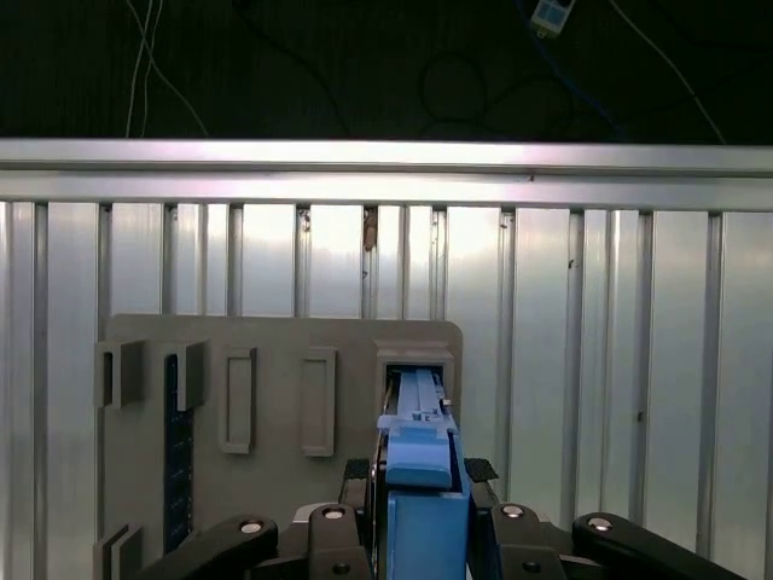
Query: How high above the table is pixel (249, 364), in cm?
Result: 1.6 centimeters
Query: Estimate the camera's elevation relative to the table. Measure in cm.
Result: 28.2 centimeters
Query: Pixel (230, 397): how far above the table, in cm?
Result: 1.6 centimeters
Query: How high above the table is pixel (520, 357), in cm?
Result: 0.0 centimeters
